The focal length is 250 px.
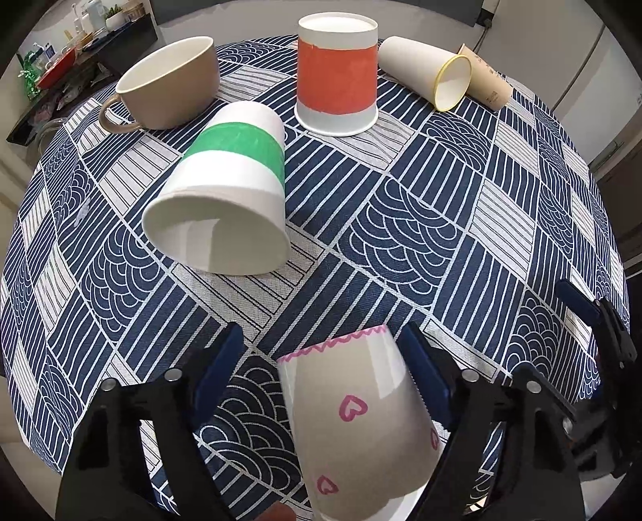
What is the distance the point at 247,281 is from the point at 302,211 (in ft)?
0.190

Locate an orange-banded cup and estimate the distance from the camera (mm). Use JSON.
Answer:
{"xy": [337, 80], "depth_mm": 135}

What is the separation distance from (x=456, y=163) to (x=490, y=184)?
0.040 metres

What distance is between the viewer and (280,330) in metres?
0.136

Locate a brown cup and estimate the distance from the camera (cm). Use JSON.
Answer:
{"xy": [488, 84], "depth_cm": 19.2}

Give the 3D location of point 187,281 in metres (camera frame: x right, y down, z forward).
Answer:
(-0.084, 0.013, 0.141)

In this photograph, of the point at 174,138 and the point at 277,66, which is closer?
the point at 174,138

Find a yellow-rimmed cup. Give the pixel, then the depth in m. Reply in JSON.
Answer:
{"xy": [429, 76], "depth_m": 0.168}

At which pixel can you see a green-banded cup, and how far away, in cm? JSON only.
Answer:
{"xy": [229, 192], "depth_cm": 8.5}

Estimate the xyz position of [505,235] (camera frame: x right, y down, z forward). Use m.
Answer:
(0.157, -0.022, 0.165)

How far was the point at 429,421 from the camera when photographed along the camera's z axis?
7.6 cm

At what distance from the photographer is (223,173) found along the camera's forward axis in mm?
88

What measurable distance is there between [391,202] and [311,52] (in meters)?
0.120

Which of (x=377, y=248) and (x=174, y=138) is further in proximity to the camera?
(x=174, y=138)

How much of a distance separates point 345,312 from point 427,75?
22.7cm

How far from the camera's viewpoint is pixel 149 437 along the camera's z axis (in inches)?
4.09

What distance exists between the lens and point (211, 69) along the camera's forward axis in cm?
15.2

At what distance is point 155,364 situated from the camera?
0.401ft

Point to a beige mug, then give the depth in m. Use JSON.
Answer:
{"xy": [169, 84], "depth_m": 0.130}

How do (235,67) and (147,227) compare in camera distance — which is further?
(235,67)

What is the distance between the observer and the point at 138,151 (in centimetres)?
17.5

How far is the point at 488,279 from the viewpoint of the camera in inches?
5.96
